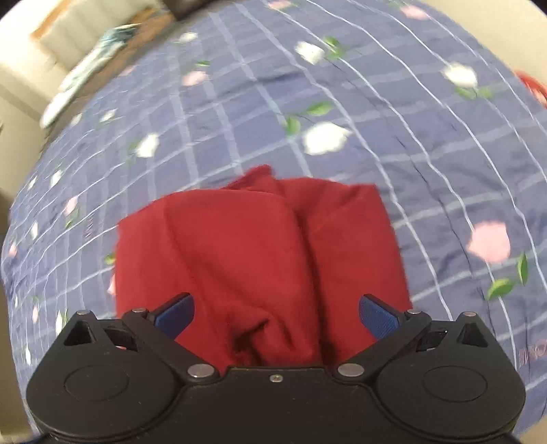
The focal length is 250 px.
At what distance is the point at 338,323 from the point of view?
19.5cm

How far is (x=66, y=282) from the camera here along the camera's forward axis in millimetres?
354

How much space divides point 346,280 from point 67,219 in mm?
556

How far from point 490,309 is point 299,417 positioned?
0.781 feet

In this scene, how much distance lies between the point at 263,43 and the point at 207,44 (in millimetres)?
152

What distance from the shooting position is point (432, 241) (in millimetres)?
208

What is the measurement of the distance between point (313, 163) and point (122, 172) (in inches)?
13.21

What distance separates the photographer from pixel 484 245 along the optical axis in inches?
7.33

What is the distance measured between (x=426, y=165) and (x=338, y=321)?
0.184 m

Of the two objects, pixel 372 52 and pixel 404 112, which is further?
pixel 372 52

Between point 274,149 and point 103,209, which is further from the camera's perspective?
point 103,209

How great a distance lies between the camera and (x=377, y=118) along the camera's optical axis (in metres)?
0.260

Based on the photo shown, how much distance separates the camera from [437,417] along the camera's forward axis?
35 millimetres

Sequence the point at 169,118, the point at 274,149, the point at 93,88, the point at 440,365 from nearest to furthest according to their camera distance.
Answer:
the point at 440,365, the point at 274,149, the point at 169,118, the point at 93,88

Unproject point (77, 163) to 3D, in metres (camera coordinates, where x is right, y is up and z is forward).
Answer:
(-0.491, 0.180, 0.453)

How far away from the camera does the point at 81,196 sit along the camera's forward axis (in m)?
0.406

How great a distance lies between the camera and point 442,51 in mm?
251

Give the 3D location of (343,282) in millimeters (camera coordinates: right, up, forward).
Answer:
(54, -38, 204)

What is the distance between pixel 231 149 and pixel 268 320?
0.219 metres

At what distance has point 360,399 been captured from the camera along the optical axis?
46 millimetres

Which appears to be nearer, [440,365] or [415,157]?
[440,365]

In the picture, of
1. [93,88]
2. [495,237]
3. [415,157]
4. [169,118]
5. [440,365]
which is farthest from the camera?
[93,88]

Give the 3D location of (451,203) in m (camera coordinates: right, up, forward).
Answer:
(0.173, 0.033, 0.209)
